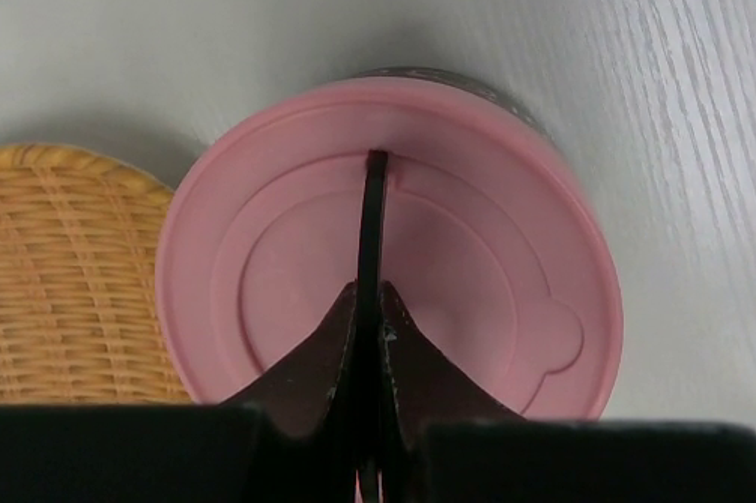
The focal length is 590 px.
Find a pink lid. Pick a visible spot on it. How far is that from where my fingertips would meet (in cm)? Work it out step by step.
Where the fingertips would meet: at (368, 290), depth ≈ 14.9 cm
Pink lid: at (498, 265), depth ≈ 14.4 cm
Ahead = object depth − fingertip depth = 14.4 − 14.9 = -0.5 cm
Right of the fingertips ≈ 3.2 cm
Down from the fingertips ≈ -0.7 cm
Straight-line distance = √(ahead² + right² + down²) = √((-0.5)² + 3.2² + (-0.7)²) = 3.3 cm
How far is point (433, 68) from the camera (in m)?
0.196
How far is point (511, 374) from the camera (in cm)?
15.1
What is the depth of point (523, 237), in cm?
14.0
